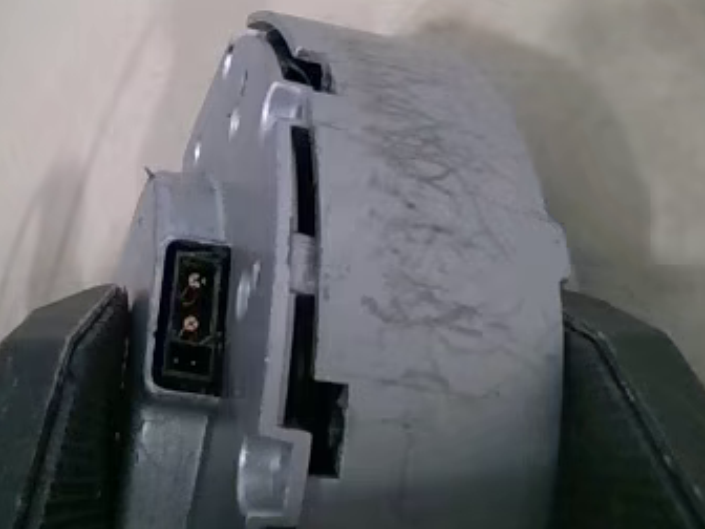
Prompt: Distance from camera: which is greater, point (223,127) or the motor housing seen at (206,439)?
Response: point (223,127)

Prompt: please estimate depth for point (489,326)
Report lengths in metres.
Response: 0.079 m

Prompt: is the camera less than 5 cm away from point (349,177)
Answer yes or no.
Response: no

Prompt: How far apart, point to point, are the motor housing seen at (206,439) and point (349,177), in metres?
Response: 0.031 m

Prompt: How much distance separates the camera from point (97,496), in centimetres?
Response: 8.1 cm

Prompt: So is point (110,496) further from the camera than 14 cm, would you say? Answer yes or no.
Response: no

